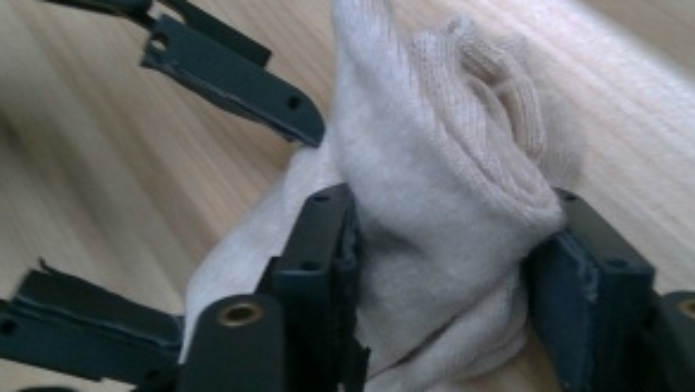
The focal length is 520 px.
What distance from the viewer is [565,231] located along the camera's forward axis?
7.3 centimetres

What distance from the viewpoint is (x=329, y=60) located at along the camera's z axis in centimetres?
13.8

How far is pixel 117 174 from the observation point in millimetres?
163

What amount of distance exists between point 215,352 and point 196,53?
61 mm

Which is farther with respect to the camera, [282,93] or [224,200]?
[224,200]

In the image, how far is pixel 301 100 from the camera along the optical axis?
10.7 cm

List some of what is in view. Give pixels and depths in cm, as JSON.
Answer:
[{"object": "rolled white sock", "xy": [434, 181], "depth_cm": 7.2}]

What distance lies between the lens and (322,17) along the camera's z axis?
0.465 ft

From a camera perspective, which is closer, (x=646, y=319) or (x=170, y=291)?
(x=646, y=319)

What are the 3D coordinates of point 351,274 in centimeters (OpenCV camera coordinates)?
(0.1, 1.0, 6.9)

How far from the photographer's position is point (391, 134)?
0.245ft

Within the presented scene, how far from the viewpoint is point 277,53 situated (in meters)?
0.146

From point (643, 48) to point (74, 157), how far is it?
0.543 ft

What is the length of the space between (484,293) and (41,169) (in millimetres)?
159

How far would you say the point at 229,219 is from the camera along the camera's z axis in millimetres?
142

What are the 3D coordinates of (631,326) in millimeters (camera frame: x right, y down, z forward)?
(36, 17, 63)

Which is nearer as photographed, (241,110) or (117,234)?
(241,110)

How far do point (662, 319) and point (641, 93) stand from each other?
6.3 cm
